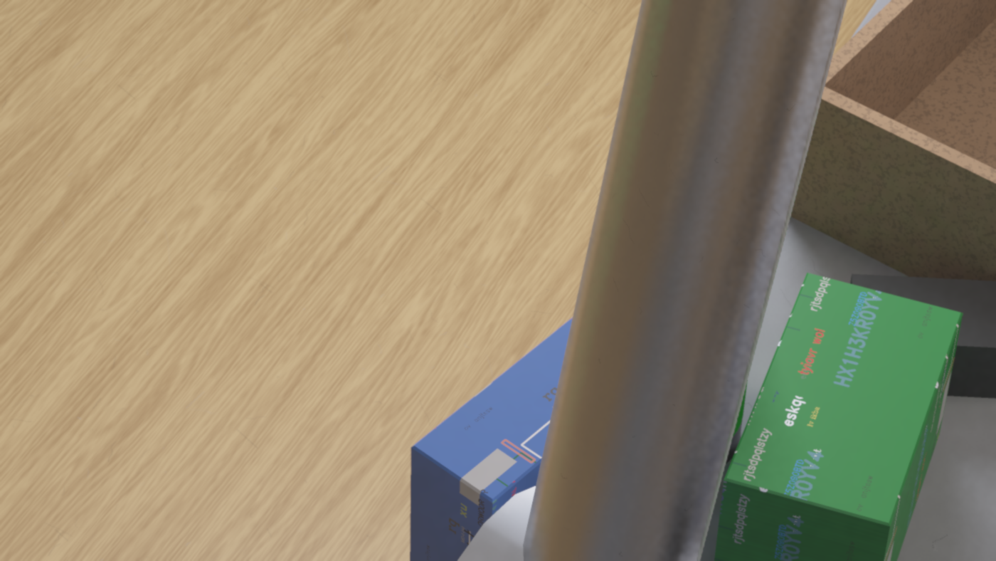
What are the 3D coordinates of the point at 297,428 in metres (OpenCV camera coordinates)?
(-0.147, 0.109, 2.180)

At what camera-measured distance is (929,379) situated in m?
1.180

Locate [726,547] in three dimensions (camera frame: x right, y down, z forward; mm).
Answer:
(90, 105, 1166)

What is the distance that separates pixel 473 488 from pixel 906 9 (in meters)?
0.443

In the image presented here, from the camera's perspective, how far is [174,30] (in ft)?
8.199

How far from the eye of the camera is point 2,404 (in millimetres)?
2190

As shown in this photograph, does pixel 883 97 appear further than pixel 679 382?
Yes

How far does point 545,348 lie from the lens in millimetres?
1045

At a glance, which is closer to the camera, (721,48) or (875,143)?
(721,48)

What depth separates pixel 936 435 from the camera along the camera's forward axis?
1243mm

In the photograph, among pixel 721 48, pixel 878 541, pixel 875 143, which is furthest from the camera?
pixel 875 143

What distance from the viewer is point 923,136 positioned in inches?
50.48

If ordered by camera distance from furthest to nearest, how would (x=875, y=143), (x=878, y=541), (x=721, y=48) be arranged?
(x=875, y=143)
(x=878, y=541)
(x=721, y=48)

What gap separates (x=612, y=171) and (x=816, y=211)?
50.9 centimetres

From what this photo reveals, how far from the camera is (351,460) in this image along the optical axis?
7.085ft

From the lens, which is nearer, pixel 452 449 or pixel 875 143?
pixel 452 449

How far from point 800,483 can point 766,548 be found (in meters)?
0.035

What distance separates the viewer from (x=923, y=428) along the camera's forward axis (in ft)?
3.816

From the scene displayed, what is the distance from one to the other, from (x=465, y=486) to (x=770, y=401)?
20.7 centimetres

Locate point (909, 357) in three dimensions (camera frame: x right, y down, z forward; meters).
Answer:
(0.164, 0.031, 1.188)

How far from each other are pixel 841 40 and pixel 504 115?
0.995 feet

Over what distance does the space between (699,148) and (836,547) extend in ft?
1.195

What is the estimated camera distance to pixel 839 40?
8.247ft
